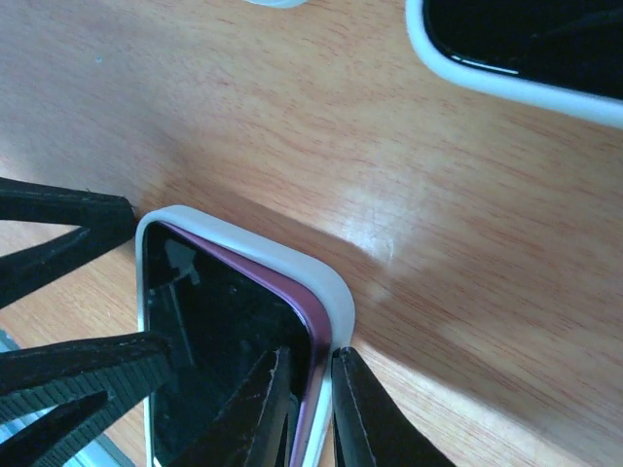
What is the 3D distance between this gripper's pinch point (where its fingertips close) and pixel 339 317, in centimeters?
1.4

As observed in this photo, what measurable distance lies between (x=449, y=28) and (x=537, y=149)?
0.03m

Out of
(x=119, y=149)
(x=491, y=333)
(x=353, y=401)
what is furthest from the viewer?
(x=119, y=149)

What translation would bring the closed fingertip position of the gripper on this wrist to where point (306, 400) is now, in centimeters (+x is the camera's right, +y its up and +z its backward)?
(-0.1, -1.0, -0.2)

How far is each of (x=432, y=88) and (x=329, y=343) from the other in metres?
0.06

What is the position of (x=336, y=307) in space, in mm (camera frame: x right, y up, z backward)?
(7, -19, -96)

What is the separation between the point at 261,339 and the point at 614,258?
7.9 cm

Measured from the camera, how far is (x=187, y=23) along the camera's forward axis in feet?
0.35

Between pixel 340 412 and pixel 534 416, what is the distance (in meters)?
0.05

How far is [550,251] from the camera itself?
7.5cm

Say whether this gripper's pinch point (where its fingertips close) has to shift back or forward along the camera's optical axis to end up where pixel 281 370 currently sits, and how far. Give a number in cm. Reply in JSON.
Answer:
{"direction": "back", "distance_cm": 1.8}

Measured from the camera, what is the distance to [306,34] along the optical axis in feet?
0.29

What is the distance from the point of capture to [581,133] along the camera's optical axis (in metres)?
0.07

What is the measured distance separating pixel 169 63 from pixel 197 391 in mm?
105

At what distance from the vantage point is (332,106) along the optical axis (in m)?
0.09

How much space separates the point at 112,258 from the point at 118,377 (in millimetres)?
83

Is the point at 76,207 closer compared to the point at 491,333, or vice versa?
the point at 491,333

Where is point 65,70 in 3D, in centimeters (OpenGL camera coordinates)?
(-9.0, 6.0, -14.0)

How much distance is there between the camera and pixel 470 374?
0.09 meters

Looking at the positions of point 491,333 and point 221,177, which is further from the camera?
point 221,177

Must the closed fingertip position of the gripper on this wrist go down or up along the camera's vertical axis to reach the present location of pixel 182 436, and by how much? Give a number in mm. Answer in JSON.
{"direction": "down", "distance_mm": 43}

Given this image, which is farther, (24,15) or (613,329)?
(24,15)

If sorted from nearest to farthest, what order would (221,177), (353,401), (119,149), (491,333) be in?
1. (353,401)
2. (491,333)
3. (221,177)
4. (119,149)

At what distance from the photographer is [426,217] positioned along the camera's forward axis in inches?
3.38

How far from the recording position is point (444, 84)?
3.01 inches

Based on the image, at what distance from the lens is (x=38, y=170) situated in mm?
172

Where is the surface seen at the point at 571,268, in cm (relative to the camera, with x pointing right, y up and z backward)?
(5.1, -0.7, -7.4)
